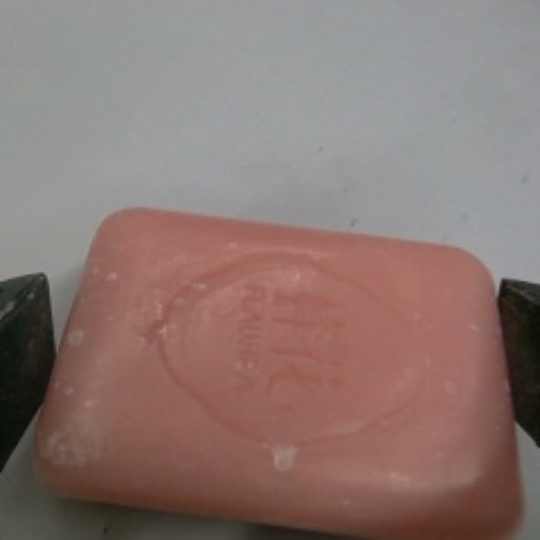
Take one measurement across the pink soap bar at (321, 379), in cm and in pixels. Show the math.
True size ≈ 7.0 cm
Edges: (62, 345), (508, 405)
Size in pixels = sqrt((508 - 62)^2 + (405 - 345)^2) = 450 px
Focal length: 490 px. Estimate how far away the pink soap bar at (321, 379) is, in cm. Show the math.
Distance from the camera = focal length * true size / size in pixels = 490 * 7.0 / 450 = 7.6 cm
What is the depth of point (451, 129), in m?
0.145
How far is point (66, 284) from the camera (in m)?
0.115
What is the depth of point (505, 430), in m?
0.073
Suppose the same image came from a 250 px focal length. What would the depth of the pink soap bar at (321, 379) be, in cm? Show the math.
Distance from the camera = focal length * true size / size in pixels = 250 * 7.0 / 450 = 3.9 cm
